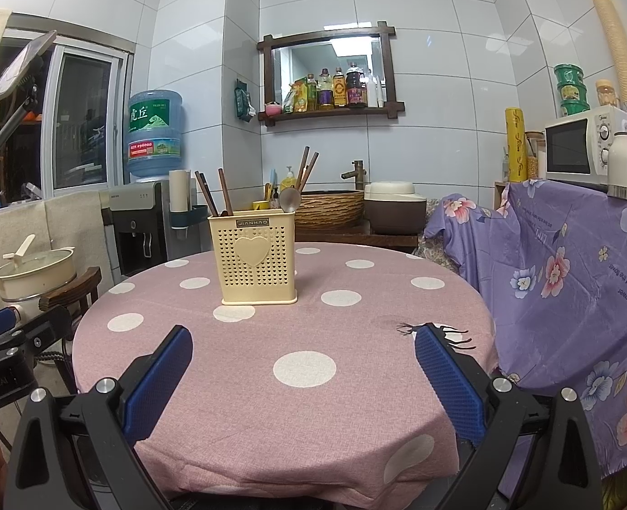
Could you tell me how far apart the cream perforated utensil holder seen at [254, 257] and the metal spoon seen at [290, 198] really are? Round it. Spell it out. Eleven centimetres.
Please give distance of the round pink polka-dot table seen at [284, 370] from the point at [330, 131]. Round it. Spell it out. One hundred thirty-two centimetres.
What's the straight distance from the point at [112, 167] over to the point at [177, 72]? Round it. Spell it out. Fifty-eight centimetres.
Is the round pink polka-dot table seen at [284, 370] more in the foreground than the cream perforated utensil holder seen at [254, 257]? Yes.
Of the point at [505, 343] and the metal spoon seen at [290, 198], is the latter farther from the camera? No.
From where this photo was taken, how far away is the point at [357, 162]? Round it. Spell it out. One hundred twenty-nine centimetres.
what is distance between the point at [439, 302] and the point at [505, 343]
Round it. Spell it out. Fifty-three centimetres.
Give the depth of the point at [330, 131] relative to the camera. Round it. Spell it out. One hundred thirty-six centimetres.
